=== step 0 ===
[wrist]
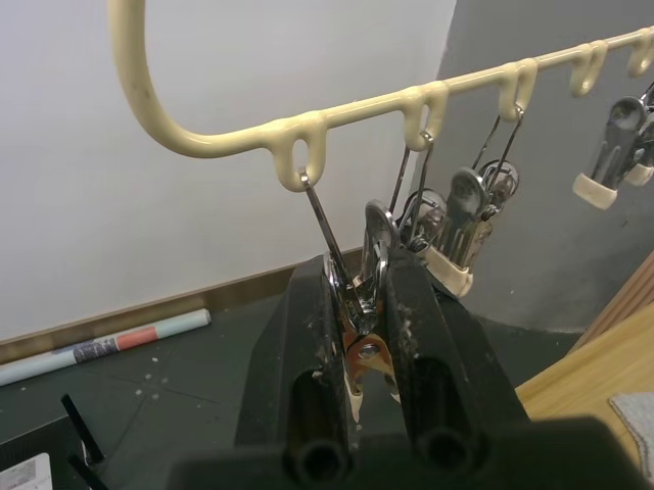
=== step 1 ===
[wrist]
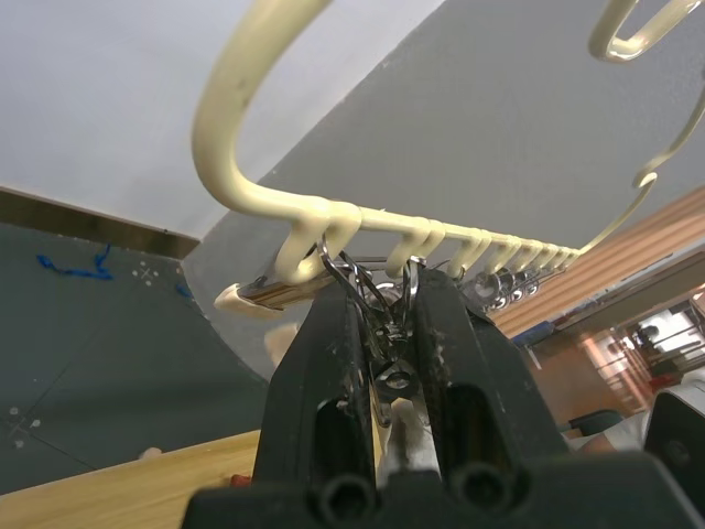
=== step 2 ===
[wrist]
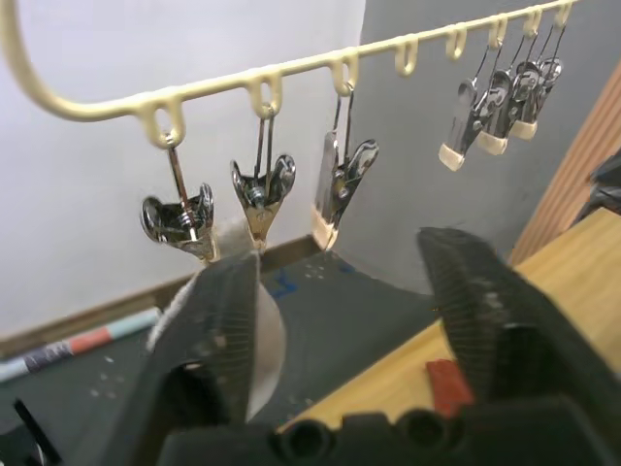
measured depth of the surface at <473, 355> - 3.1 in.
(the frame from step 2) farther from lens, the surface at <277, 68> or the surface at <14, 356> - The surface at <14, 356>.
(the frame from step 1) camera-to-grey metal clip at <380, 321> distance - 3.7 in.
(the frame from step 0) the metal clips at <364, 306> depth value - 3.8 in.
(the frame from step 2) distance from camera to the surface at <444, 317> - 3.4 in.
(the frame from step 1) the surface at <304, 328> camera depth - 3.1 in.
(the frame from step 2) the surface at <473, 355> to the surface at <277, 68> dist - 3.8 in.
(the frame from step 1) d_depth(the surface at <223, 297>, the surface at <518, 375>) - 1.6 in.
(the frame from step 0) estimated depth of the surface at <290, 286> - 3.3 in.
